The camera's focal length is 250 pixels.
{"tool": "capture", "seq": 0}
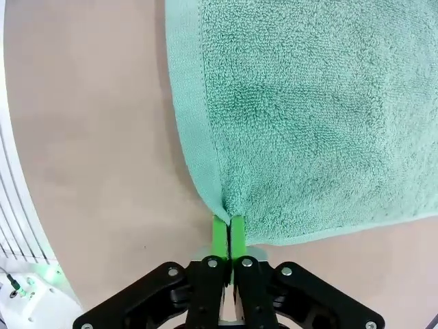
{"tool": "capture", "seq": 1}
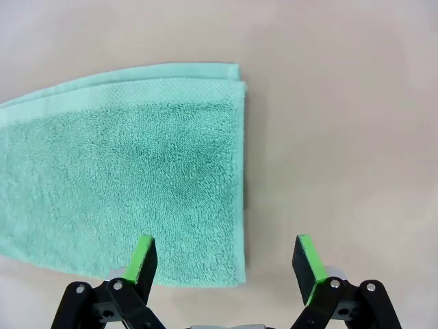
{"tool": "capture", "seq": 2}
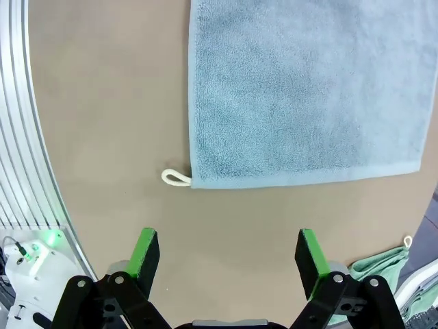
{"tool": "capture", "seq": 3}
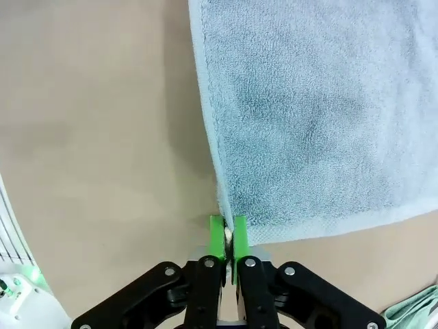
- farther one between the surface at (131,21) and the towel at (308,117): The towel at (308,117)
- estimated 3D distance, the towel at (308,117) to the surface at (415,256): 25 centimeters
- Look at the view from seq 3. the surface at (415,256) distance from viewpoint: 23 centimeters
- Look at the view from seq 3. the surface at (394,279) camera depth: 24 centimeters
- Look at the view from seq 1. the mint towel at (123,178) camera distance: 19 centimeters
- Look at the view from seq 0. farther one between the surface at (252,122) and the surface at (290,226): The surface at (290,226)
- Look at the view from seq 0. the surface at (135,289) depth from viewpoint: 9 centimeters
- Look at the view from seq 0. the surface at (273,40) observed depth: 12 centimeters
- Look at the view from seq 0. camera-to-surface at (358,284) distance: 20 centimeters
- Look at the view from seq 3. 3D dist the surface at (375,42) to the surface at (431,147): 12 centimeters
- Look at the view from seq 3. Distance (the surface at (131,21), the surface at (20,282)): 49 centimeters
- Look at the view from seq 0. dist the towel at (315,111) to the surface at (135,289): 13 centimeters
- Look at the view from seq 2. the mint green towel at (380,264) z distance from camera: 38 centimeters
